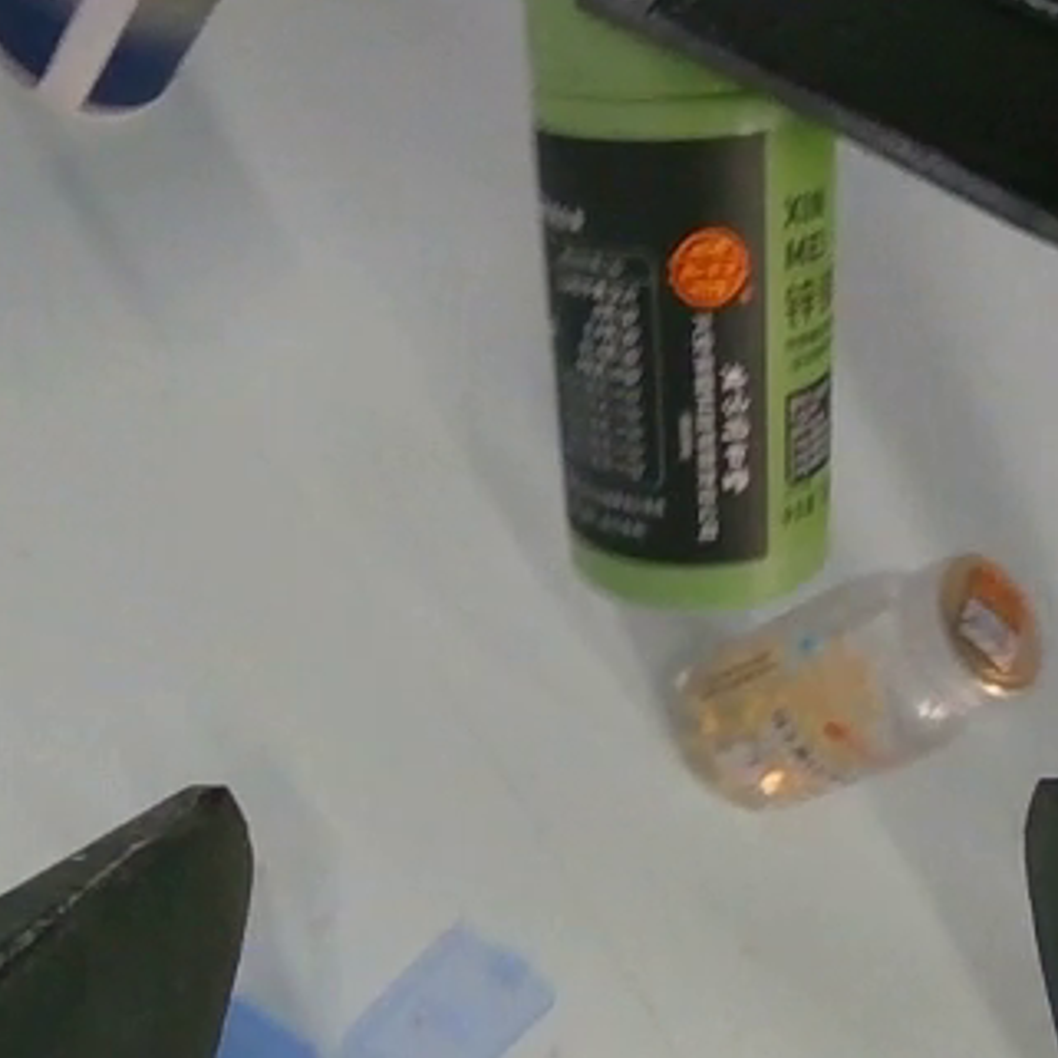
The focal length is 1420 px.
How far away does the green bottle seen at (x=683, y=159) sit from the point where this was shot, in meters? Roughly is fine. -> roughly 0.20 m
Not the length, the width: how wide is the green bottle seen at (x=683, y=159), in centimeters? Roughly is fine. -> roughly 4 cm
